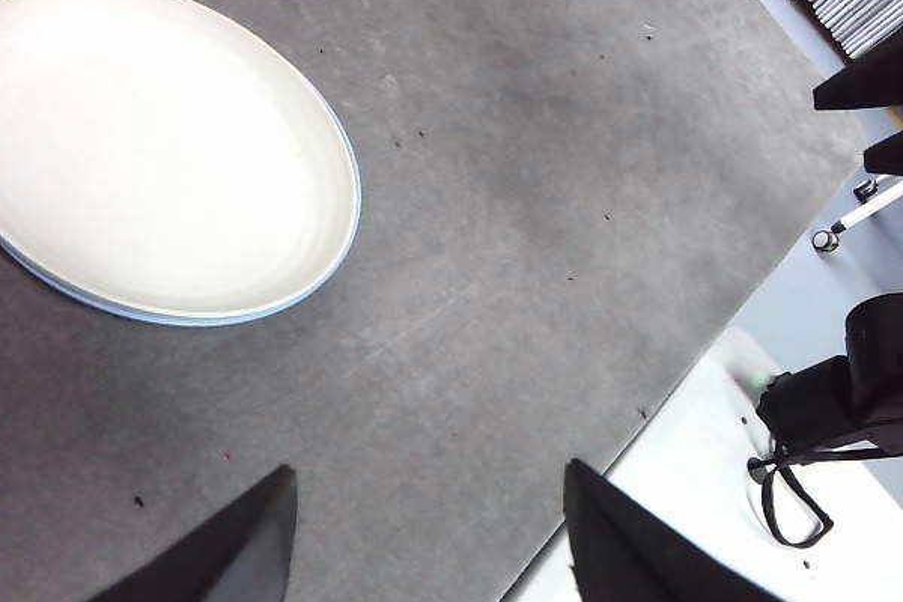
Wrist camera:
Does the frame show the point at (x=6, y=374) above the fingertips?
Yes.

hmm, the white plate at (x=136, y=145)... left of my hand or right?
I'm going with left.

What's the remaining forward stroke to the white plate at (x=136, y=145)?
10.9 in forward.

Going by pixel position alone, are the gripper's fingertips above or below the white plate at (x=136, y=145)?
The gripper's fingertips appear below the white plate at (x=136, y=145) in the image.

